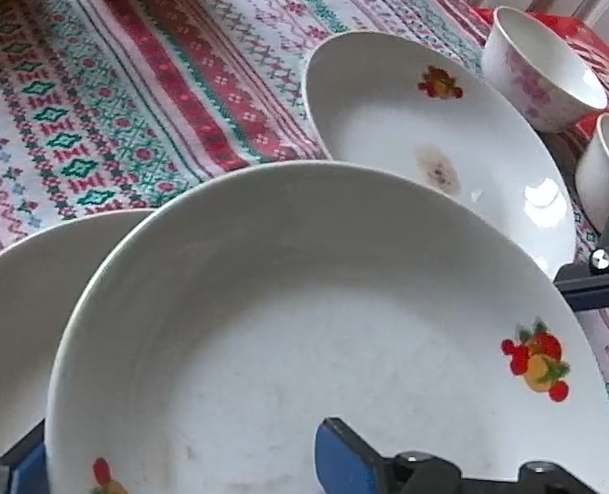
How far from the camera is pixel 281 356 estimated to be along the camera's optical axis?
172 millimetres

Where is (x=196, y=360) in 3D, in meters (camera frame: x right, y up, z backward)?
(-0.030, -0.032, -0.160)

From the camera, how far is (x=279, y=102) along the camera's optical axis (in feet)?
1.041

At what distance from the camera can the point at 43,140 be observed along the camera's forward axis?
0.240 metres

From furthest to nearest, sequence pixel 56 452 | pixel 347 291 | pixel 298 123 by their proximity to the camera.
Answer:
pixel 298 123 > pixel 347 291 > pixel 56 452

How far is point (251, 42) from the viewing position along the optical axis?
1.115ft

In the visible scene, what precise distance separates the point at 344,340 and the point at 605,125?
32.9 centimetres

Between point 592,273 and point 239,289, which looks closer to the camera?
point 239,289

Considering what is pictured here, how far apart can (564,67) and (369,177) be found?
1.161ft

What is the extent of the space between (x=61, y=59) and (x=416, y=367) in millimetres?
224

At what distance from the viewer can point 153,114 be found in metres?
0.275

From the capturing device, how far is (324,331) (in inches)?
7.13

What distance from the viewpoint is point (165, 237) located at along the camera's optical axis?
0.511ft

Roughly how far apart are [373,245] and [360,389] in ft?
0.155

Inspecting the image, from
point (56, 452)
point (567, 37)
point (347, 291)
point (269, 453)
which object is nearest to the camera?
point (56, 452)

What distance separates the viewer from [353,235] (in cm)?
19.0

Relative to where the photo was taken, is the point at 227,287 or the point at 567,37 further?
the point at 567,37

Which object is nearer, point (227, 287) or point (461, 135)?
point (227, 287)

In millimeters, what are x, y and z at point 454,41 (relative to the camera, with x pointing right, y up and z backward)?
(131, 172, -462)

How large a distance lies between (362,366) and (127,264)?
0.080m

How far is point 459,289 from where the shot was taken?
0.650ft

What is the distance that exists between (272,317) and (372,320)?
0.115ft

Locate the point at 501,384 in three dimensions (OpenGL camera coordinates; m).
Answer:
(0.070, -0.046, -0.193)
